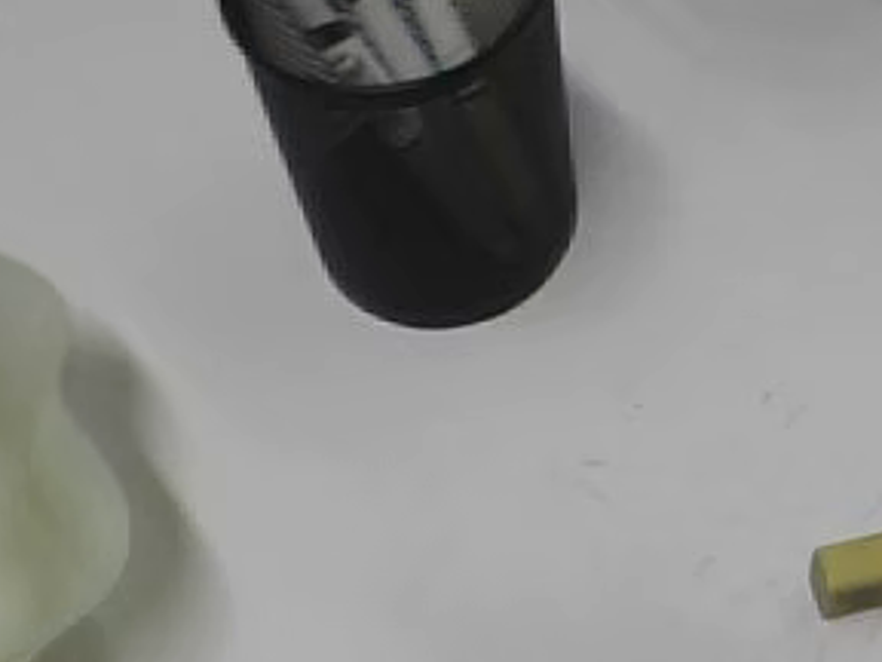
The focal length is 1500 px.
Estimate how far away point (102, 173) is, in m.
0.465
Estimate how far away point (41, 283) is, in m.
0.384
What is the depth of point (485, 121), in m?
0.363
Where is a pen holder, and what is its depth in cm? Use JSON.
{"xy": [436, 185], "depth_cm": 37.7}
